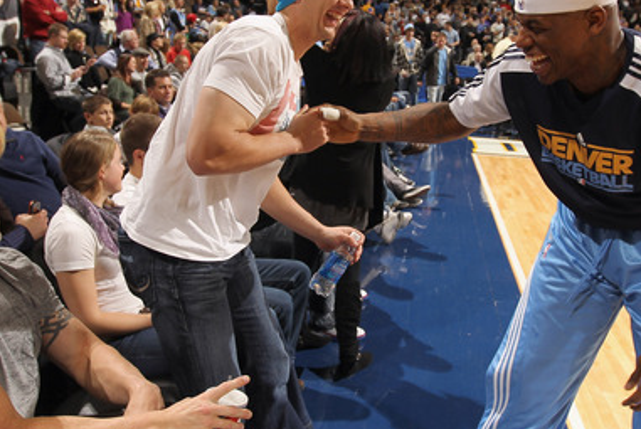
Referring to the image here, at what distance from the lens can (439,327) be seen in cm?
401

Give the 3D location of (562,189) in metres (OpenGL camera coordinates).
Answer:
(0.73, 0.08, -2.02)

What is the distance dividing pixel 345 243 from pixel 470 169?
637 centimetres

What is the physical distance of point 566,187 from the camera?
2012 mm

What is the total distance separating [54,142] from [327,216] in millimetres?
1887

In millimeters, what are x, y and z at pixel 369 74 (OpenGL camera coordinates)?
(215, 621, -2961)

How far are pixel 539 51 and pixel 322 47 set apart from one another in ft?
4.59

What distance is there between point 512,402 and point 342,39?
65.1 inches

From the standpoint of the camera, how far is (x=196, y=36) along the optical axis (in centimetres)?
1278

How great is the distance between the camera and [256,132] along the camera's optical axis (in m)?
1.89

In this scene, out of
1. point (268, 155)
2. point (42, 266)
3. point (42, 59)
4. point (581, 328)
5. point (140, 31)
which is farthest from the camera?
point (140, 31)

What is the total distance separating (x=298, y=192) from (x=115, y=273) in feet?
3.59

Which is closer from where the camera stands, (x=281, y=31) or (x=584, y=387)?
(x=281, y=31)

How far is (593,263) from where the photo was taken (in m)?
2.01

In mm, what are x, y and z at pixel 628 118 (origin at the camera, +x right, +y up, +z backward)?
(798, 249, -1760)

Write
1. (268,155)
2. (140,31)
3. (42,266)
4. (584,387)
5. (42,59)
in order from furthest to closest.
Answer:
(140,31) > (42,59) > (584,387) > (42,266) > (268,155)

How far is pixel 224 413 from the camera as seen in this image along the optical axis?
1.62 meters

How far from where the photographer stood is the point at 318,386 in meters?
3.27

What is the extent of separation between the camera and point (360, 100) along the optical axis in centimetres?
304

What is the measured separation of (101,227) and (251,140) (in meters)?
0.99

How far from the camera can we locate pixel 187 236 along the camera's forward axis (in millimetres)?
1864

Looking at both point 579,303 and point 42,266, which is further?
point 42,266
